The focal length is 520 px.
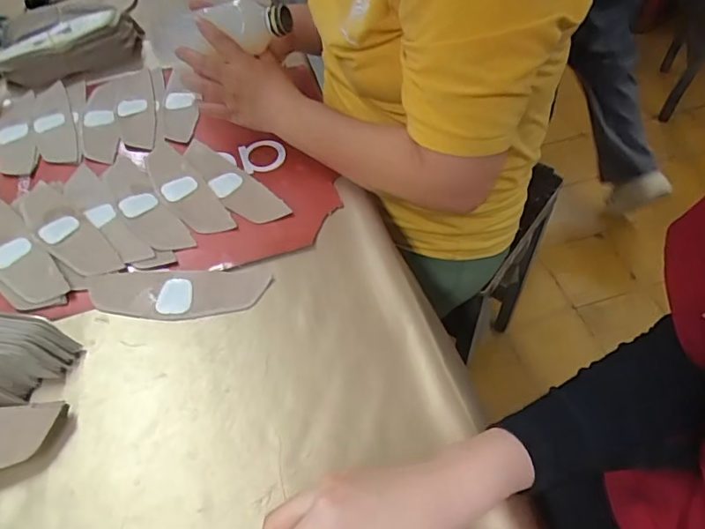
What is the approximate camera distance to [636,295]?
4.270ft

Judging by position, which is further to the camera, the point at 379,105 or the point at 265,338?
the point at 379,105

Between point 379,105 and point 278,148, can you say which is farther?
point 278,148

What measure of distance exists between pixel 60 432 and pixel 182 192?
0.901 ft

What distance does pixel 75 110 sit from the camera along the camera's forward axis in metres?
0.69

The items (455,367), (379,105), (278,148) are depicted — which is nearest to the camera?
(455,367)

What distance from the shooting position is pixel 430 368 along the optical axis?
44.8 centimetres

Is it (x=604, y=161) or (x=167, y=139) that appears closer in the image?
(x=167, y=139)

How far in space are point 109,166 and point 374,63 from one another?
1.119 feet

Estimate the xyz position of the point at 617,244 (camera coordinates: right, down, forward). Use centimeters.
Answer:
(73.2, -5.5, 142.5)

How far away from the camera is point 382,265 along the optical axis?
1.692 feet

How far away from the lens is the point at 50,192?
1.921 feet

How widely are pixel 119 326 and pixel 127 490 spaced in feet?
0.50

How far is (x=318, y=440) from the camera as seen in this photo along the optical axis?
1.357 ft

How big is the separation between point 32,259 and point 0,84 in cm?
37.9

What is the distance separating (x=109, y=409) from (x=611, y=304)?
1209 millimetres

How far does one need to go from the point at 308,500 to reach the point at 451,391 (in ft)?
0.51

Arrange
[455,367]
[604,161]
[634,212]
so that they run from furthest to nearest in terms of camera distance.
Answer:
[634,212] > [604,161] > [455,367]

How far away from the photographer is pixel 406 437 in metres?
0.41

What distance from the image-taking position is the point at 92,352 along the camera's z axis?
46.7cm

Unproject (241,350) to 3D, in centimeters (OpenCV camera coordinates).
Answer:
(-9.9, 7.7, 46.2)

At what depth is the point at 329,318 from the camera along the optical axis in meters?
0.48

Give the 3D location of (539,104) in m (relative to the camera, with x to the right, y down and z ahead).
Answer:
(0.205, -0.175, 0.565)
